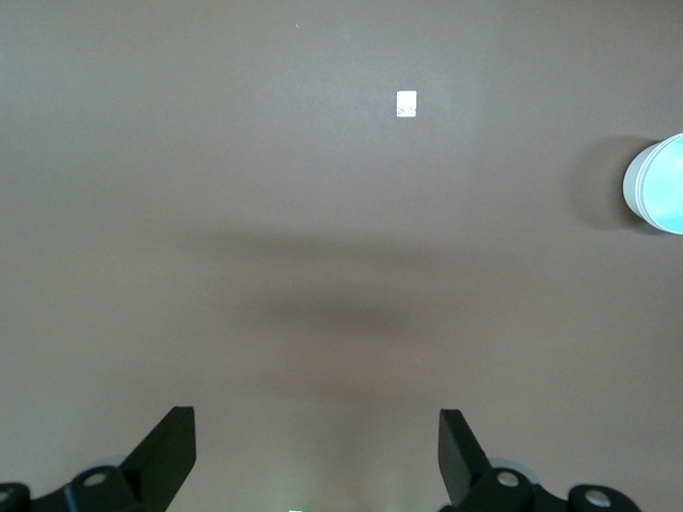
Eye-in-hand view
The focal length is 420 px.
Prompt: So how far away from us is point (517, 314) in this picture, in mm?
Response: 582

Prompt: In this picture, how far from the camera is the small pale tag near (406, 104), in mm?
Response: 516

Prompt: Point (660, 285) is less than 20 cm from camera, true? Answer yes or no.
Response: No.

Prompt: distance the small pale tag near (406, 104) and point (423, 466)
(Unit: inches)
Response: 21.3

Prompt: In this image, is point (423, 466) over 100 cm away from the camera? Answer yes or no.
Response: No.

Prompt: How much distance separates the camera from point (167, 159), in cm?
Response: 54.2

